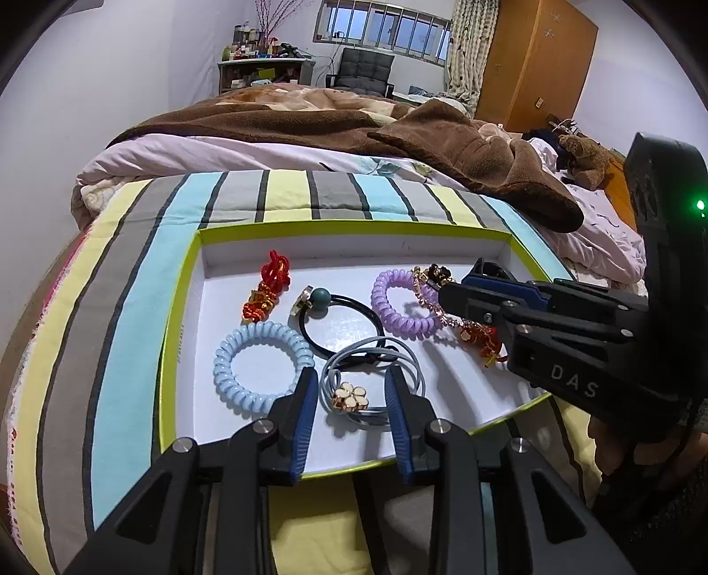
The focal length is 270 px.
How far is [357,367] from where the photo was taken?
0.498ft

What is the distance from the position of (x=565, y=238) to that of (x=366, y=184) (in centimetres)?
56.3

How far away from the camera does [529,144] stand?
471mm

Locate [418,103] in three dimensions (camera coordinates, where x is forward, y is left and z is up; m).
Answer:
(1.721, -0.563, 1.637)

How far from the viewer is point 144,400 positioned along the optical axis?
113 millimetres

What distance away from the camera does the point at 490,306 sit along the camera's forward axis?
12.8 cm

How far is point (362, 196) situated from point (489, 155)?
0.431 metres

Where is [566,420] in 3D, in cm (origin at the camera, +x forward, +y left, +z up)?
(14.7, -16.9, -9.0)

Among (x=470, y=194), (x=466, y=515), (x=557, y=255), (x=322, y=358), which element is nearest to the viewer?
(x=466, y=515)

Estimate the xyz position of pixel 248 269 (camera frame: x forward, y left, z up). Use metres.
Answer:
(0.185, 0.073, 0.026)

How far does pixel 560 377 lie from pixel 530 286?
8.1 cm

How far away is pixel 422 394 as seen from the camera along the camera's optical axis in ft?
0.474

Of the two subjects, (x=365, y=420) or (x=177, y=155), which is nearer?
(x=365, y=420)

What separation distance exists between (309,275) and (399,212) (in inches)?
5.38

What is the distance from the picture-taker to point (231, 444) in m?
0.066

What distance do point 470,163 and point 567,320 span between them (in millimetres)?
559

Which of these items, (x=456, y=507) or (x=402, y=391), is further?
(x=402, y=391)

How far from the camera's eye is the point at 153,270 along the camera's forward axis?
0.560 ft

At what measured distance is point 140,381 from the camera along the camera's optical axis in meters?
0.119

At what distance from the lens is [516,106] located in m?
1.240

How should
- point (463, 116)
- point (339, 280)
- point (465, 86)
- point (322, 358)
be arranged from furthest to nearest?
point (465, 86) → point (463, 116) → point (339, 280) → point (322, 358)

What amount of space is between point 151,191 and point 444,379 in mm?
350

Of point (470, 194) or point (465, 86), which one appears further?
point (465, 86)
